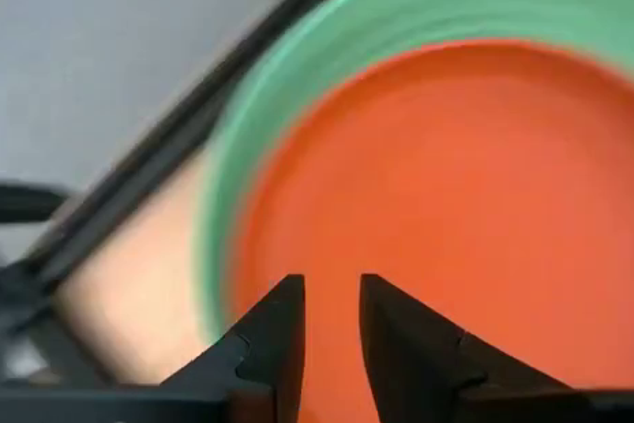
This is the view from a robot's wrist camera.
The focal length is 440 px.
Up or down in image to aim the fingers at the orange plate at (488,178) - up
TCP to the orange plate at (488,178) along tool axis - 85 millimeters
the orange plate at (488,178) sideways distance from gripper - 72 millimeters right
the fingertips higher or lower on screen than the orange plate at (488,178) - lower
